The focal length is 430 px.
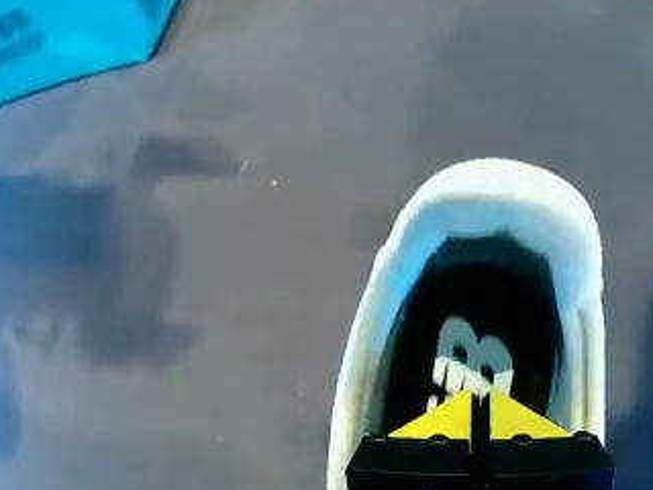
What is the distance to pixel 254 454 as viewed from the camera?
7.66 inches

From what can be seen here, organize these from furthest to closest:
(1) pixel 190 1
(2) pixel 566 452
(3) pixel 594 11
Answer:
(1) pixel 190 1 > (3) pixel 594 11 > (2) pixel 566 452

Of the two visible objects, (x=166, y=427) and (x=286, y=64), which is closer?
(x=166, y=427)

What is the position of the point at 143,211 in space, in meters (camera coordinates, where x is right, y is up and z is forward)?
(-0.111, 0.018, 0.240)

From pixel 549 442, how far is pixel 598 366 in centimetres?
3.4

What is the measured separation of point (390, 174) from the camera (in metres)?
0.209

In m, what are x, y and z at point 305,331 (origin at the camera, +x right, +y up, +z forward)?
(-0.011, -0.040, 0.201)

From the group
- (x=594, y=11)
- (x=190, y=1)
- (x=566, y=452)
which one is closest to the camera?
(x=566, y=452)

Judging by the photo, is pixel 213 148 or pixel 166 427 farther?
pixel 213 148

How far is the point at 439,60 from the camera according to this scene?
22.0 centimetres

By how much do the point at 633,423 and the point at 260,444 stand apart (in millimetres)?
181

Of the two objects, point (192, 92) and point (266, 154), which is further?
point (192, 92)

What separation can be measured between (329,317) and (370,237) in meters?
0.042

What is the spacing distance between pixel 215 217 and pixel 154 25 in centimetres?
15.6

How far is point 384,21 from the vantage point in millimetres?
235

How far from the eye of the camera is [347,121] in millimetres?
222

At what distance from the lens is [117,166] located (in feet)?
0.833

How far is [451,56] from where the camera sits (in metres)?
0.219

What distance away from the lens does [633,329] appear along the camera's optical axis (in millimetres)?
163

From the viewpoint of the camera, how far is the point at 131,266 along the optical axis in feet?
0.766

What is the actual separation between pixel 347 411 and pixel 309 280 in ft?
0.324

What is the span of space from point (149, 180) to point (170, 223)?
3.3cm

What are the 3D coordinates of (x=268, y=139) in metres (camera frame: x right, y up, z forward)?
(-0.034, 0.056, 0.230)
